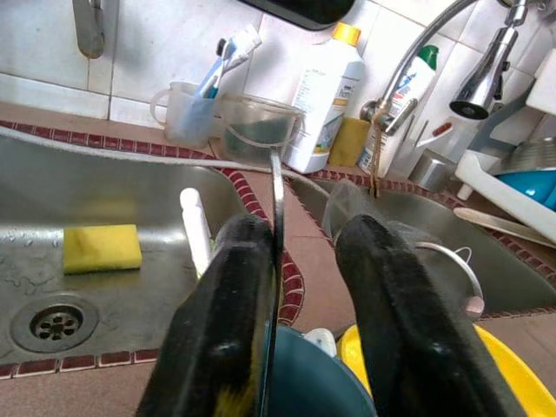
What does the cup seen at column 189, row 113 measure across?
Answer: around 9.8 cm
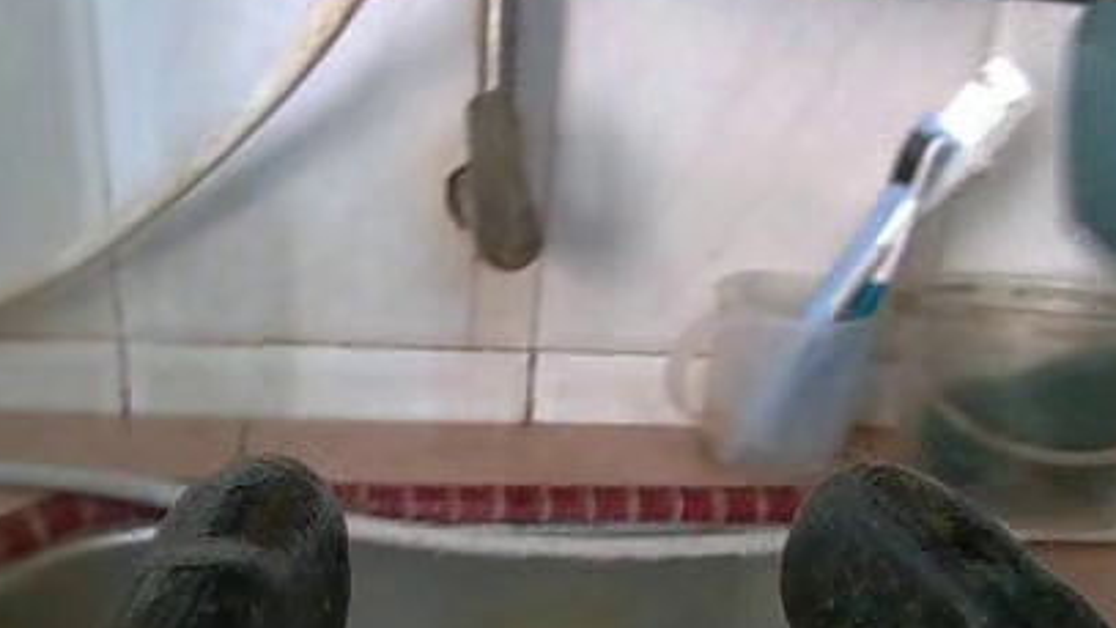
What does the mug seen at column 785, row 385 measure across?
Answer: around 8.3 cm
